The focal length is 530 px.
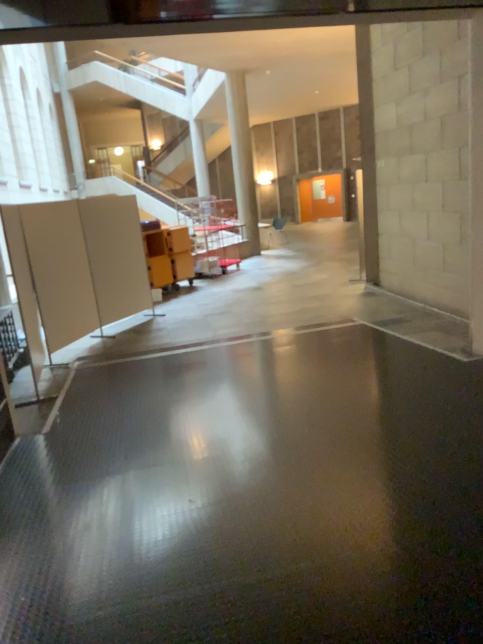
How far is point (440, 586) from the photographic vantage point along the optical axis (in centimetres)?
195

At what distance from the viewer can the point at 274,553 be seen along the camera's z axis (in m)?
2.25

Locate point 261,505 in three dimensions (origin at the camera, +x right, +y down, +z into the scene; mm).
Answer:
(96, 931, 2646)

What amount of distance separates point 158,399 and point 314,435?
5.20ft

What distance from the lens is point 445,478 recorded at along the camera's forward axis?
2688 mm

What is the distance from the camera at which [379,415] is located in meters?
3.61

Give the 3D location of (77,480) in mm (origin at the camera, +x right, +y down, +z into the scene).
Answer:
(-989, 964, 3170)

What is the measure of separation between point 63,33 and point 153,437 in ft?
9.44

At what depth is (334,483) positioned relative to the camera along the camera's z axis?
9.16 ft

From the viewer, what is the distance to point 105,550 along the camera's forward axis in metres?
2.44

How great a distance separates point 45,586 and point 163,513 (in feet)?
2.14

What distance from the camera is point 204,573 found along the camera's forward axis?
218cm

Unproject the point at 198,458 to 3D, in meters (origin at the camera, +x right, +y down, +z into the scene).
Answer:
(-0.27, 0.86, 3.29)

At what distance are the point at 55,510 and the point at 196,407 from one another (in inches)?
59.9

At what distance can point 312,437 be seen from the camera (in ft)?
11.1

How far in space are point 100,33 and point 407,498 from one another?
139 inches

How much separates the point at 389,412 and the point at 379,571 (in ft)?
5.37

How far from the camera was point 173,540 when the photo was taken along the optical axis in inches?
96.2
